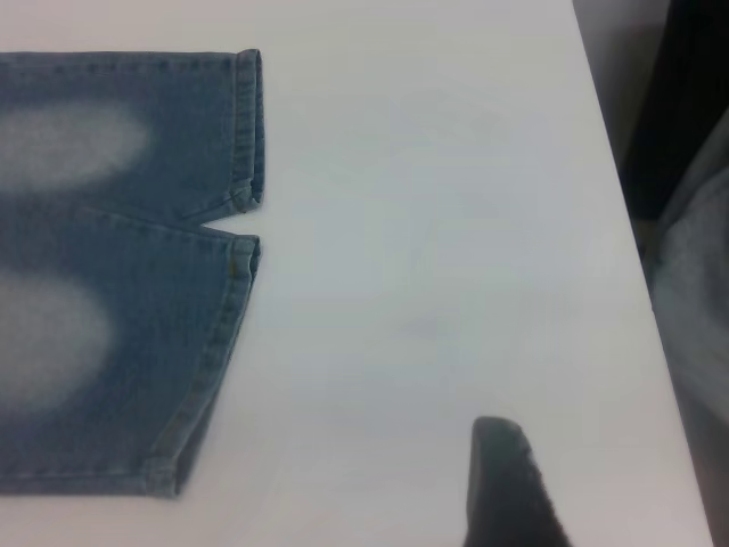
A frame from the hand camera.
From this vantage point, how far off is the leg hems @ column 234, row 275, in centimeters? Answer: ~48.7 centimeters.
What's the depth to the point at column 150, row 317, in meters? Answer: ~0.474 meters.
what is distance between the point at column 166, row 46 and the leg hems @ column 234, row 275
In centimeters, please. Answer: ~26.0 centimeters.
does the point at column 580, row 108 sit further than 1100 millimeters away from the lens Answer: No.
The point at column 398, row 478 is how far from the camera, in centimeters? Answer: ~40.7 centimeters.
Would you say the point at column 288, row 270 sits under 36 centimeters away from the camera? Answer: No.
